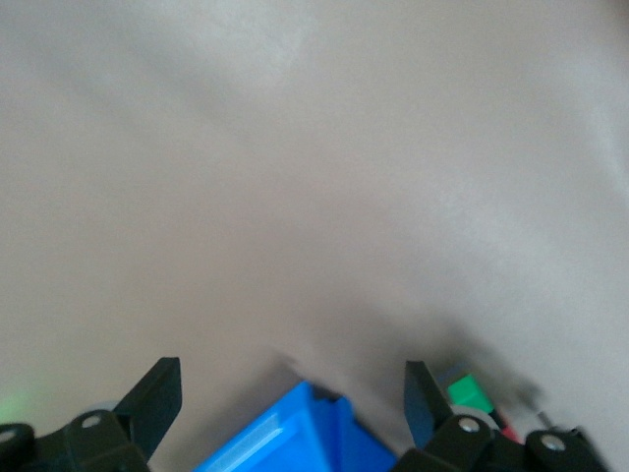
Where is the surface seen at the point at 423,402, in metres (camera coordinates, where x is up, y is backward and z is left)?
(-0.053, -0.123, -0.034)

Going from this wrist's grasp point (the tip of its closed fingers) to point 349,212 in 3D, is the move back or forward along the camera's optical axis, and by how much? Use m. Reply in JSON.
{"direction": "forward", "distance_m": 0.258}

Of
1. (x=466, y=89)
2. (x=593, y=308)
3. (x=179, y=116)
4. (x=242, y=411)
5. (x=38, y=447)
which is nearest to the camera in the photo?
(x=38, y=447)

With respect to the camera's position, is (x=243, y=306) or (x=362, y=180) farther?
(x=243, y=306)

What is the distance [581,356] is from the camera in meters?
0.467

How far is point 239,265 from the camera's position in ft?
1.477

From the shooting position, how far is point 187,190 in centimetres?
42.7

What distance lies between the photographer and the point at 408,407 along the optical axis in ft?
0.479

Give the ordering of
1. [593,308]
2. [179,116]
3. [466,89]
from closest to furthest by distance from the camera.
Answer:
[466,89] < [179,116] < [593,308]

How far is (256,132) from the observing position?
402 mm

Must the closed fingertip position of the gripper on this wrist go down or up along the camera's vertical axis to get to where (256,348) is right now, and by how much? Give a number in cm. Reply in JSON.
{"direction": "down", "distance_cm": 7.5}

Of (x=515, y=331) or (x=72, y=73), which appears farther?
(x=515, y=331)

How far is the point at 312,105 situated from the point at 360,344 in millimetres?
285

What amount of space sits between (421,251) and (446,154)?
108mm

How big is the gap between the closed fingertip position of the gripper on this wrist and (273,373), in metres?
0.349

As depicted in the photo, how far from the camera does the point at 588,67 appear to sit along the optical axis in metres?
0.365

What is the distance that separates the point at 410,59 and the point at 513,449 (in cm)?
35.9

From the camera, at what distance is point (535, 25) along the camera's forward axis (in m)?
0.356

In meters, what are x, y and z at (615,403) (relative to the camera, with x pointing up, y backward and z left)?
(-0.208, -0.482, -0.380)

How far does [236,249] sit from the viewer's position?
0.444 metres

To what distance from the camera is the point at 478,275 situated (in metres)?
0.436

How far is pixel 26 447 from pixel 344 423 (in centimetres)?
40.6

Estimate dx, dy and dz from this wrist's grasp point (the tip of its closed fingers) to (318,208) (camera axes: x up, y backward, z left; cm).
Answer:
(9.7, -25.9, -1.2)

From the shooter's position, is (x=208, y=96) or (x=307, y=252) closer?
(x=208, y=96)

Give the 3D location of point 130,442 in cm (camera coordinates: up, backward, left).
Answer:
(-4.8, -8.9, 4.4)

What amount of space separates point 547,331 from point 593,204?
16.1 centimetres

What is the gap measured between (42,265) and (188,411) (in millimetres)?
267
